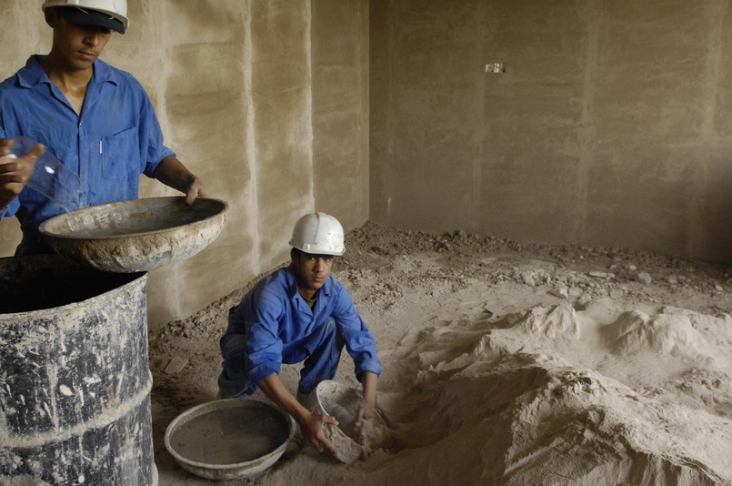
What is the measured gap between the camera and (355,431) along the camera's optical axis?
2.92m

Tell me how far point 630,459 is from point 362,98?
15.9ft

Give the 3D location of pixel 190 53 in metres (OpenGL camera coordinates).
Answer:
(-1.08, 1.16, -4.08)

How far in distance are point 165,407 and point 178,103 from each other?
1.79 meters

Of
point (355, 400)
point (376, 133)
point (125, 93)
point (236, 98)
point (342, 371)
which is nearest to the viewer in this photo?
point (125, 93)

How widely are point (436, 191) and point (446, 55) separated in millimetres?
1286

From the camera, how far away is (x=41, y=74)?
219 cm

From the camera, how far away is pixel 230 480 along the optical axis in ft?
8.98

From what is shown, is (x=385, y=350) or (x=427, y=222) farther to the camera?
(x=427, y=222)

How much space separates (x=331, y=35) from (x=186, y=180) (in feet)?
12.0

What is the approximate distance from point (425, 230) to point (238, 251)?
94.4 inches

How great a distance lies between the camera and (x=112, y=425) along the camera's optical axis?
6.16 ft

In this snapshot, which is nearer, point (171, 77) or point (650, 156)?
point (171, 77)

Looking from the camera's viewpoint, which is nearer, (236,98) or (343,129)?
(236,98)

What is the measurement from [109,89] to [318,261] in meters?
1.07

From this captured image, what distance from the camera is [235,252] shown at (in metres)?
4.84

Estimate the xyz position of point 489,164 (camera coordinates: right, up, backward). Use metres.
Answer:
(1.15, 0.73, -6.33)

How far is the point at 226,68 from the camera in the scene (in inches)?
174

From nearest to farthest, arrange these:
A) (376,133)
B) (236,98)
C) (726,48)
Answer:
(236,98)
(726,48)
(376,133)

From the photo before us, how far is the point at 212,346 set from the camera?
413 cm

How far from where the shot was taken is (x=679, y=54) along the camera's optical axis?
553 cm

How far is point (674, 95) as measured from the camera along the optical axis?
562 centimetres

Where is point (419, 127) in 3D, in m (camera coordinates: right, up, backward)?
(0.51, 1.11, -6.50)
